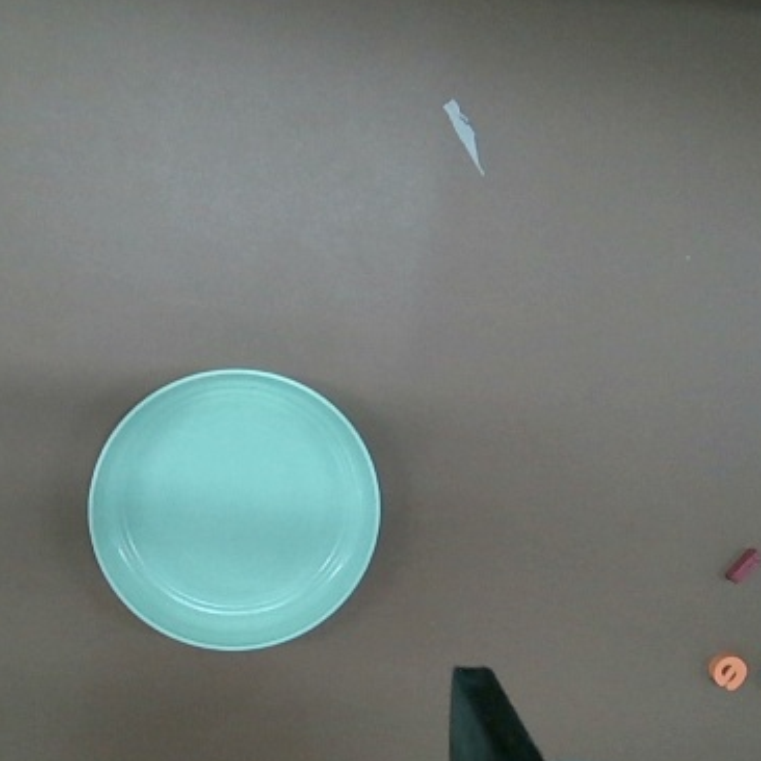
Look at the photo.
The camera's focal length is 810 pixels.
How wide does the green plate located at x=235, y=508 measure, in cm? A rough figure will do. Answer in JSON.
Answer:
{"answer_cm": 20}
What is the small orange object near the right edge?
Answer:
A small orange letter or number piece
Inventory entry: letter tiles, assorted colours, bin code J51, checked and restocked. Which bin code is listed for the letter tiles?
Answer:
The bin code listed is J51.
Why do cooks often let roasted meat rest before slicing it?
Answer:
Resting helps the meat hold on to its juices when it is cut.
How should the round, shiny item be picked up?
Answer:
Grip it gently by the rim and keep it level
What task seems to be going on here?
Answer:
A gripper seems to be getting ready to pick up or move items on a table, though it isn't holding anything in view.
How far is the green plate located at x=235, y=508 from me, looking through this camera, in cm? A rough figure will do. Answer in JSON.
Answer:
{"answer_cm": 56}
